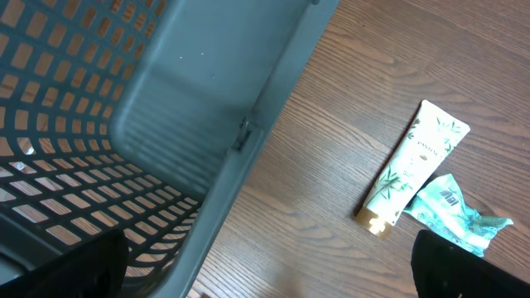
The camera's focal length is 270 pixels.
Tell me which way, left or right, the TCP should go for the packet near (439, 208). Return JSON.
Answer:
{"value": "right"}
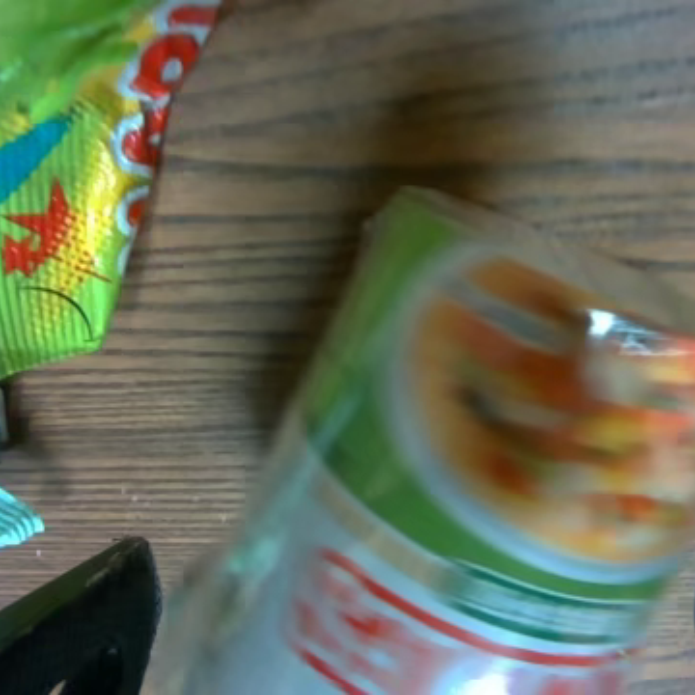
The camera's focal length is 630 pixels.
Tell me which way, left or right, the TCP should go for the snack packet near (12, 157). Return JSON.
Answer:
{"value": "left"}
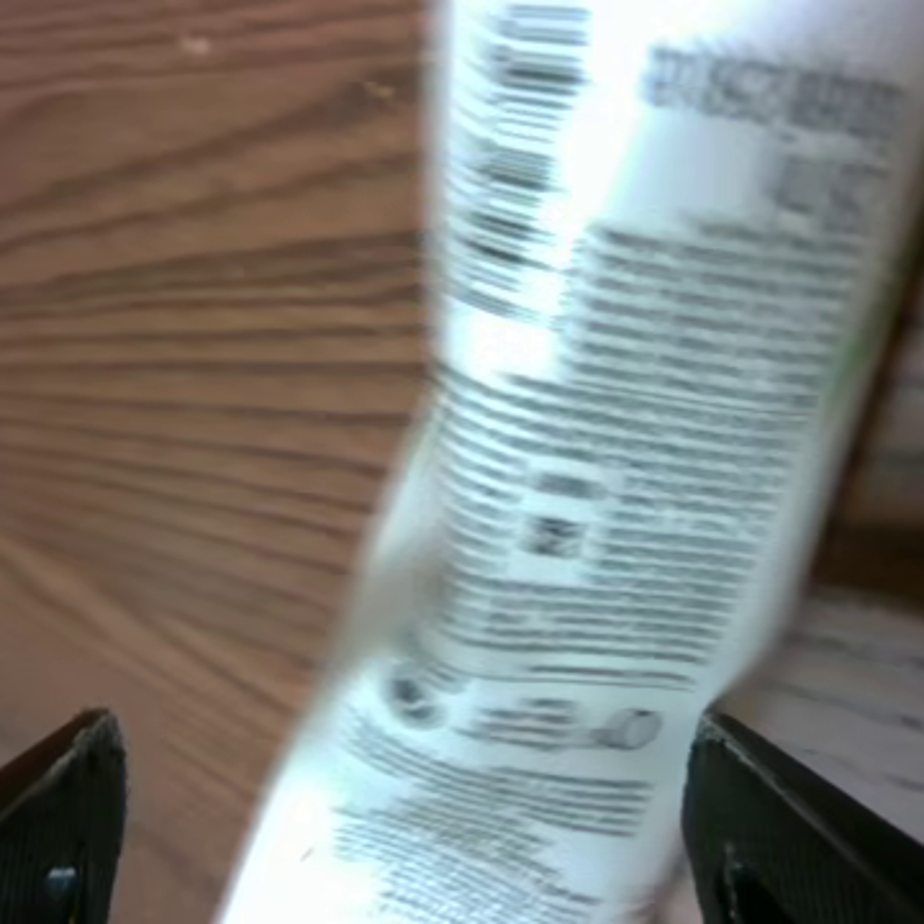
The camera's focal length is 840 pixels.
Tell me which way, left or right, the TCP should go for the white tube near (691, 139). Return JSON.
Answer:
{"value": "right"}
